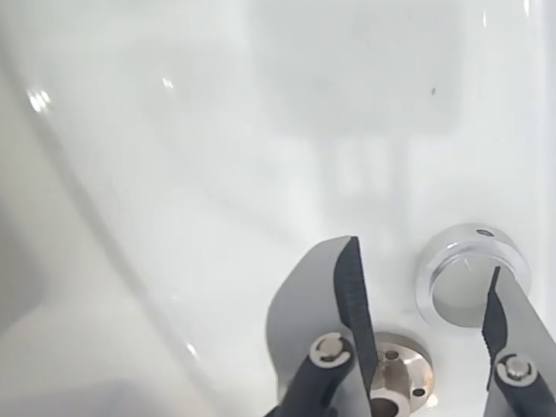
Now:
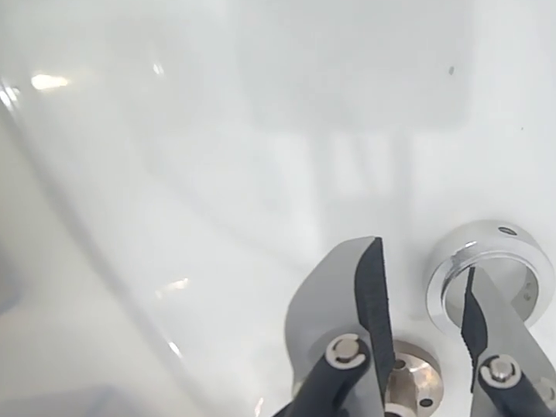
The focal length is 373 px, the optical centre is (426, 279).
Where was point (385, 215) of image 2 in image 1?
[382, 213]
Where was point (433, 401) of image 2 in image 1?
[425, 390]
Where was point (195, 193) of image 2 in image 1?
[210, 197]
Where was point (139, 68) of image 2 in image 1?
[161, 86]
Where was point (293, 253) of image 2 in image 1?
[297, 251]
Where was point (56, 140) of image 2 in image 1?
[85, 150]
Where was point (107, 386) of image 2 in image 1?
[122, 380]
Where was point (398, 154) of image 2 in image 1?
[392, 160]
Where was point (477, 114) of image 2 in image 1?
[461, 124]
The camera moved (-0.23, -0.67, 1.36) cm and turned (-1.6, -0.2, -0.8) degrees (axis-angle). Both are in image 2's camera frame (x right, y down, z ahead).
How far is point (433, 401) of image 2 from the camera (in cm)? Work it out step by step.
In image 1: (425, 390)
Lens distortion: small
Without the rotation = (425, 390) rotated by (1.6, 0.2, 0.8) degrees = (425, 379)
Parallax in y = 379 − 401 = -22 px
Pixels from centre = 379 − 279 = 100 px
Depth = (focal length × move down − pixels from centre × move ahead) ÷ parallax = (373 × (-0.67) − 100 × 1.36) ÷ (-22) = (-249.91 − 136) ÷ (-22) = -385.91 ÷ (-22) = 17.5 cm
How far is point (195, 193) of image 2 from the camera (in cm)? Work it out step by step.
In image 1: (210, 197)
Lens distortion: too large to triangulate
Depth by eye ≈ 12.4 cm
